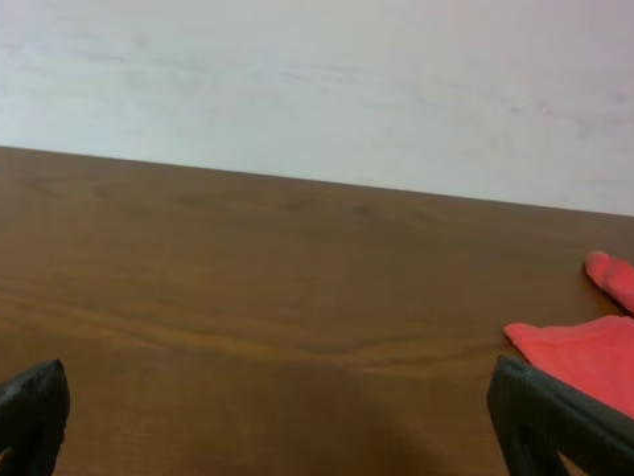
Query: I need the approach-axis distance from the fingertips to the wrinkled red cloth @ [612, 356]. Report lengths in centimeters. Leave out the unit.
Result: 21
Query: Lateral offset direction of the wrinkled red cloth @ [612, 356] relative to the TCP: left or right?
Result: right
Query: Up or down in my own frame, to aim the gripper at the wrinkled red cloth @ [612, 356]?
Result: down
